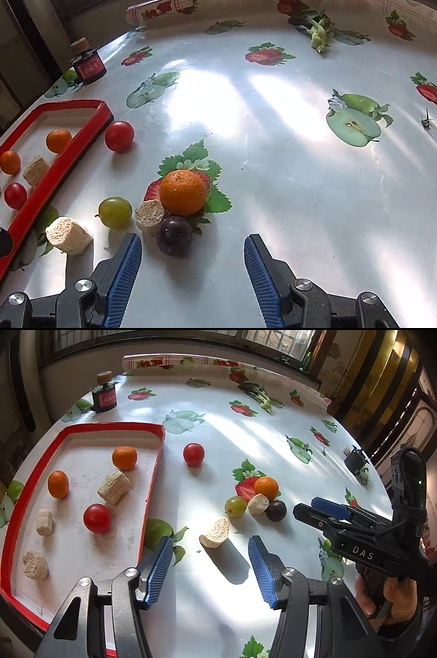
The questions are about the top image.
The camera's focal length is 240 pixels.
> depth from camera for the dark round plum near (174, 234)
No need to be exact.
I'd say 15 centimeters.
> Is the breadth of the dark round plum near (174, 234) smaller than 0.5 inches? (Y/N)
N
